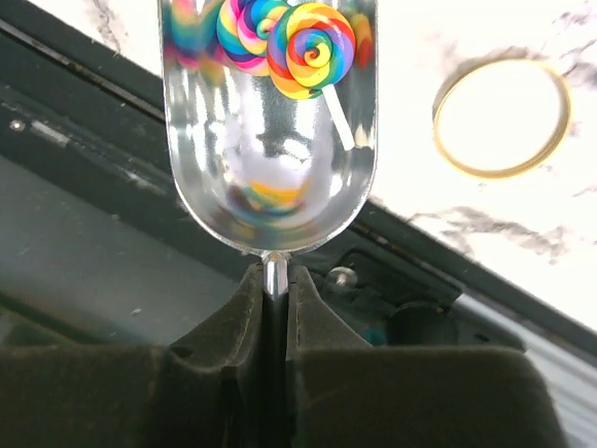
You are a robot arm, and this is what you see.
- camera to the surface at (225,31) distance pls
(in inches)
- I'd say 4.6in.
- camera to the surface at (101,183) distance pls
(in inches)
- I'd say 15.3in.
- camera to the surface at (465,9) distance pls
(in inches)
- I'd say 9.8in.
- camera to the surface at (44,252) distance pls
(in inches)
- I'd say 18.4in.
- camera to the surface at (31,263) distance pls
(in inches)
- I'd say 19.0in.
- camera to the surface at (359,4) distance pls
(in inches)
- I'd say 4.4in.
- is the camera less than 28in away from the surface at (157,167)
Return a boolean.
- True
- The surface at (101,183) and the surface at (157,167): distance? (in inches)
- I'd say 2.6in.
